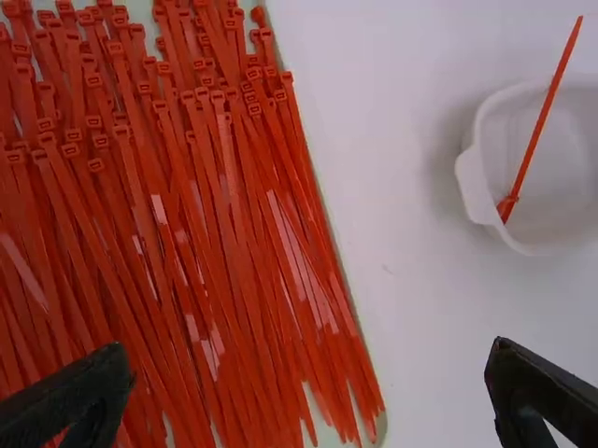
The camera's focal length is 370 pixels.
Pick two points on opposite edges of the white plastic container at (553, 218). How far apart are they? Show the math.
True span ≈ 14.7 cm
Edges: (526, 82), (526, 254)
Apparent span = 254 − 82 = 172 px
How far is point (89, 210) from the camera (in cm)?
22.3
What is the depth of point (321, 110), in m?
0.290
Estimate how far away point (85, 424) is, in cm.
8.1
